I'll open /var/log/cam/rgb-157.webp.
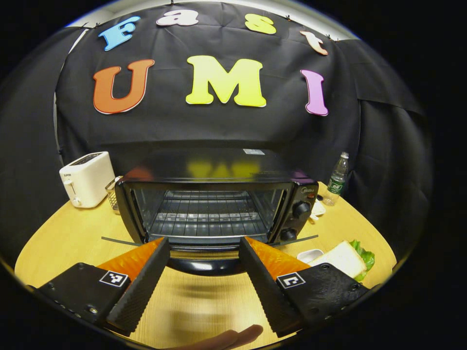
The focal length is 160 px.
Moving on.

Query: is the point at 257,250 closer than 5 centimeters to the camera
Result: no
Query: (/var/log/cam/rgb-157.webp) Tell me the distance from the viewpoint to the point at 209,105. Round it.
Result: around 54 centimeters
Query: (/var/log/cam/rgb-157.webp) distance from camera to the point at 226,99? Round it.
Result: around 54 centimeters
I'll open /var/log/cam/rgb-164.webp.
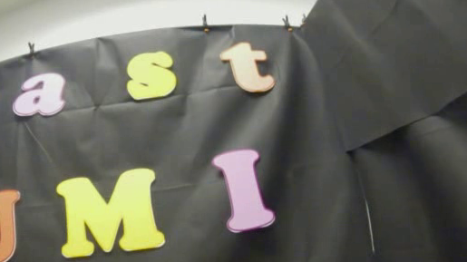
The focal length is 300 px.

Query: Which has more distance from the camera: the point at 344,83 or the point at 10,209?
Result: the point at 344,83
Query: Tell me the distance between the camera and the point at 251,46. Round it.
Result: around 117 centimeters
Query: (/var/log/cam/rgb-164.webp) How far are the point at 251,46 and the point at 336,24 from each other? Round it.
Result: around 37 centimeters
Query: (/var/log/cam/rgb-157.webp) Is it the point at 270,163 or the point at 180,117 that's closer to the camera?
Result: the point at 270,163
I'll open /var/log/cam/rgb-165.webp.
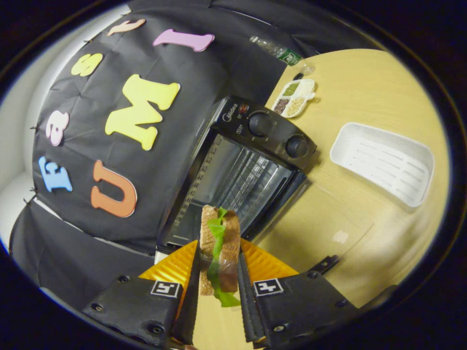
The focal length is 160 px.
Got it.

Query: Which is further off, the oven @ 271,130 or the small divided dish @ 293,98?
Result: the small divided dish
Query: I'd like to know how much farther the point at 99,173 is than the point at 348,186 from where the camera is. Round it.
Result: around 35 centimeters
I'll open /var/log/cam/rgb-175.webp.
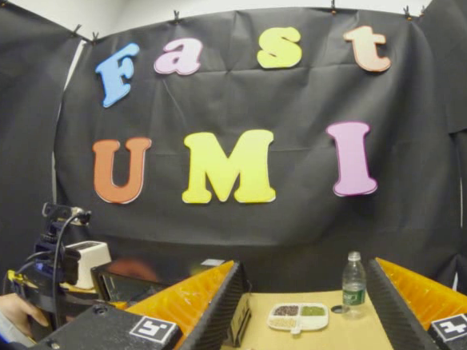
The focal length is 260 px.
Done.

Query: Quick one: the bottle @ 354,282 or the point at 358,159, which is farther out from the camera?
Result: the point at 358,159
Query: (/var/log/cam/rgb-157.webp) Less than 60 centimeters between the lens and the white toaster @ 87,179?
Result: yes
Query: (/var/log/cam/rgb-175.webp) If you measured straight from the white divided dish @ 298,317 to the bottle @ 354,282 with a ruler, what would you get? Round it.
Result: around 18 centimeters
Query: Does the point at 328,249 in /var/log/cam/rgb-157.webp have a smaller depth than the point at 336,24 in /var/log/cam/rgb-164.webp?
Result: yes
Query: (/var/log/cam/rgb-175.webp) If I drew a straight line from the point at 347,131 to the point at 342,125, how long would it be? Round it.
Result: around 3 centimeters
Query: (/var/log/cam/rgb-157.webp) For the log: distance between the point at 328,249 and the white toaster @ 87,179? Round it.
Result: around 69 centimeters
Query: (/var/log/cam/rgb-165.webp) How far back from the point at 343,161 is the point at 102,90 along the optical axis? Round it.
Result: around 23 centimeters
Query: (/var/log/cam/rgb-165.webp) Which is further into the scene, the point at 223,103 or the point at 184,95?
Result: the point at 184,95
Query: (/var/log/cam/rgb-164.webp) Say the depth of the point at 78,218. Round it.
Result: around 77 centimeters
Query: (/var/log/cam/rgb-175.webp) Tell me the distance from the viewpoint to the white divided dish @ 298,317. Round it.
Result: around 56 centimeters
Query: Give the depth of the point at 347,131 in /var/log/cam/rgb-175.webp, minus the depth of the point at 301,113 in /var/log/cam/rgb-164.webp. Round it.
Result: -26 centimeters
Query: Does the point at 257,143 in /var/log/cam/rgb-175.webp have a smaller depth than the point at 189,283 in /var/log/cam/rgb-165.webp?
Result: no
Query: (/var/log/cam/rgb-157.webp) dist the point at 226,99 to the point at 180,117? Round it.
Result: around 20 centimeters
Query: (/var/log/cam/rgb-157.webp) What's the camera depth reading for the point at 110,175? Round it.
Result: around 44 centimeters
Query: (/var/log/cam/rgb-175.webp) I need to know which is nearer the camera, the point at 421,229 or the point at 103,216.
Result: the point at 421,229
